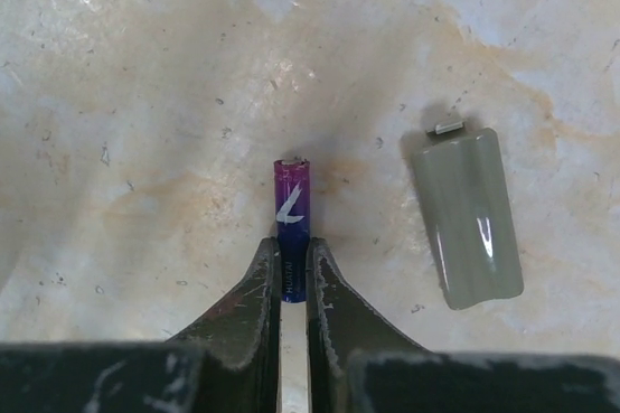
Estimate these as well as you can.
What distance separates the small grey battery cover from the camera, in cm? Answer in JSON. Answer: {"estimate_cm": 13.4}
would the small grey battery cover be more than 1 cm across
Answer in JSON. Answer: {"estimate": true}
